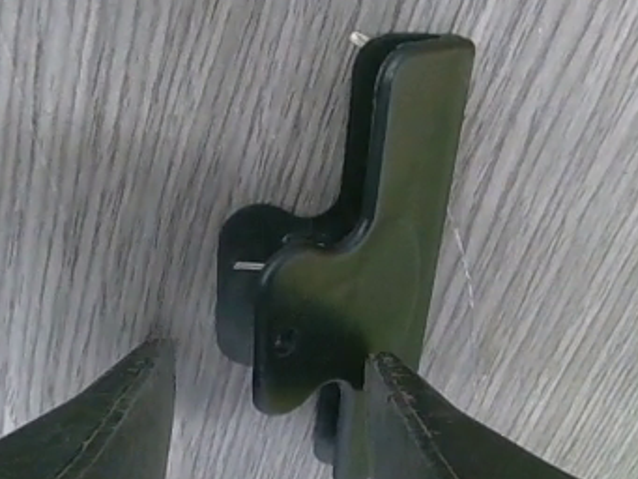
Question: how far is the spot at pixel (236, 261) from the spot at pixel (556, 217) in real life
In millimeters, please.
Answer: 69 mm

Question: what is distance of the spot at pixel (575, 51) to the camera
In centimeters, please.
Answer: 14.2 cm

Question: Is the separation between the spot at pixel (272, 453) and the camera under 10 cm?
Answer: no

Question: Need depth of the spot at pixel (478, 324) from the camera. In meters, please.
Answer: 0.168 m

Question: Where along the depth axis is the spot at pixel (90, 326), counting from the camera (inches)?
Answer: 5.7 in

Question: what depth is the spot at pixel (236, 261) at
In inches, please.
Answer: 5.6 in

